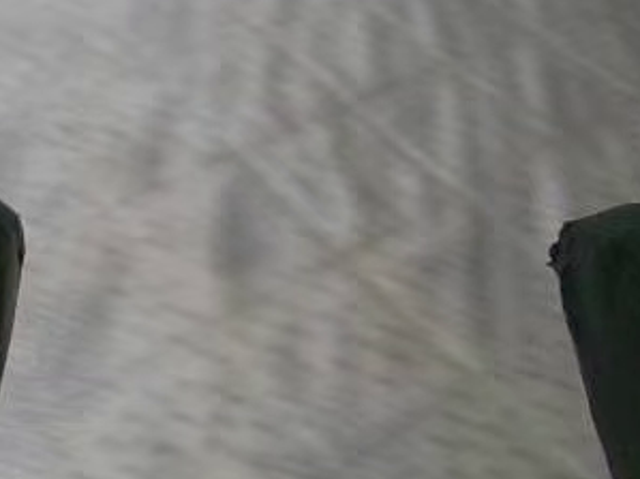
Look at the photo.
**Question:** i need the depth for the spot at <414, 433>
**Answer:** 447 mm

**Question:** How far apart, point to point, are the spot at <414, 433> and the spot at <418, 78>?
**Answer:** 287 mm

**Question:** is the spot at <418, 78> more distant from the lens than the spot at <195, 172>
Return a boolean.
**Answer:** true

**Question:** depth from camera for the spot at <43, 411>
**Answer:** 409 mm

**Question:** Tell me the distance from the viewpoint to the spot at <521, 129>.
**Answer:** 621 mm

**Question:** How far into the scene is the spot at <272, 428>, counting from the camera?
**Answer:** 430 mm

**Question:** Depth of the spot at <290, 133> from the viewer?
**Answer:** 569 mm

